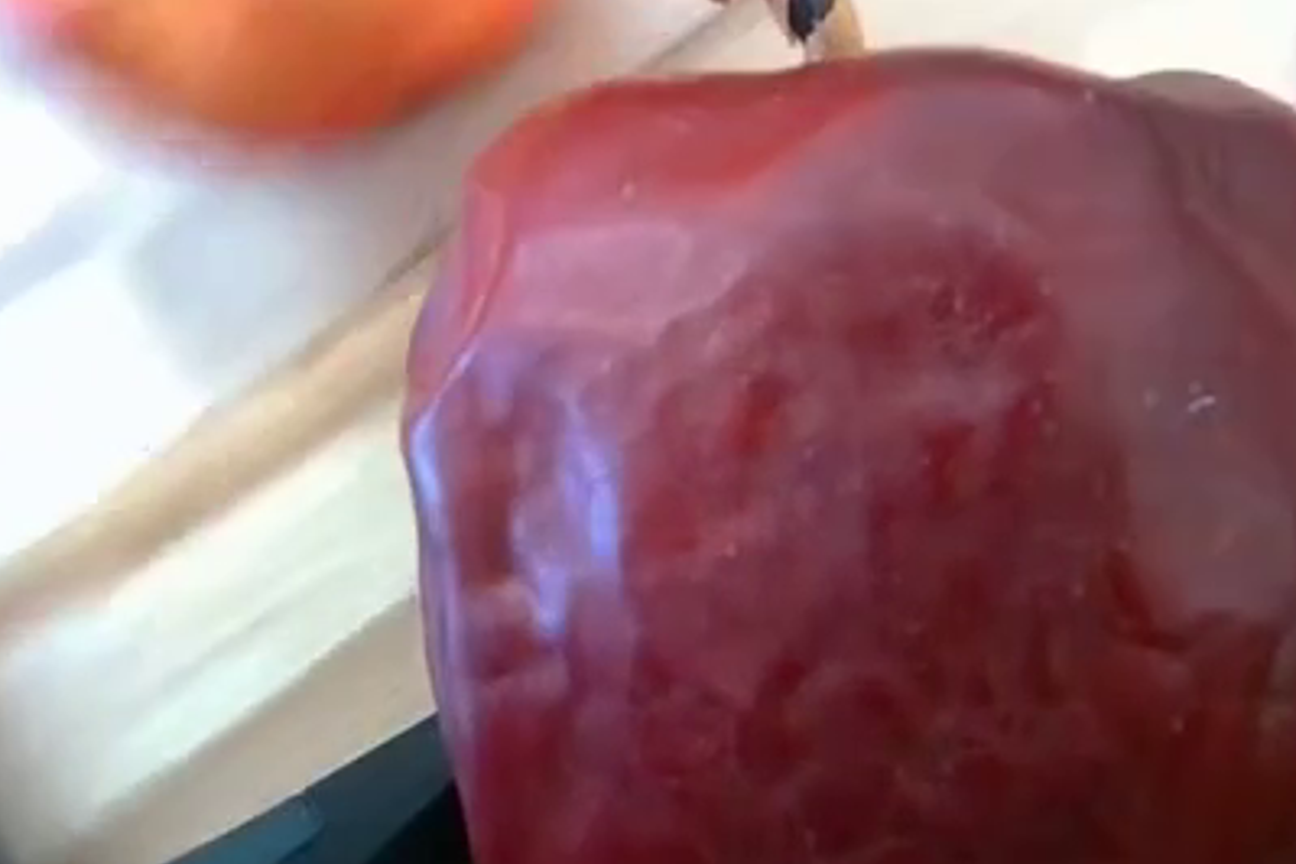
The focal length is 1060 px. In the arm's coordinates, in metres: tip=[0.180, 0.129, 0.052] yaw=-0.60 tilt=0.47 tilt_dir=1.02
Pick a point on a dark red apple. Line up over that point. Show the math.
Dark red apple: at (920, 550)
Where the gripper would land: (879, 710)
Offset right in the image ≈ -0.001 m
Offset up in the image ≈ 0.012 m
Image right, in the arm's axes = (cos(yaw), sin(yaw)) = (cos(-0.60), sin(-0.60)) = (0.825, -0.565)
Image up, in the arm's axes = (-sin(yaw), cos(yaw)) = (0.565, 0.825)
Move = offset right × image right + offset up × image up = -0.001 × (0.825, -0.565) + 0.012 × (0.565, 0.825) = (0.006, 0.010) m
Target = tip + move = (0.180, 0.129) + (0.006, 0.010) = (0.186, 0.139) m
Distance to move = √(0.006² + 0.010²) = 0.012 m
Lined up already (within 0.02 m)? 0.012 < 0.02, so yes
